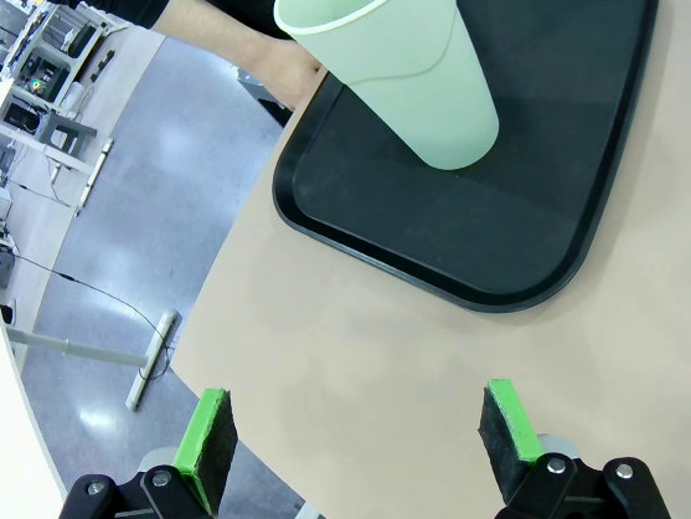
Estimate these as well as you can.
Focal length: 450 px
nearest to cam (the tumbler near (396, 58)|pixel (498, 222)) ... The tumbler near (396, 58)
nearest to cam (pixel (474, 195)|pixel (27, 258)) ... Pixel (474, 195)
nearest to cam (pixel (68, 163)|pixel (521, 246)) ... Pixel (521, 246)
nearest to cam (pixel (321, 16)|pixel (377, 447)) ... Pixel (321, 16)
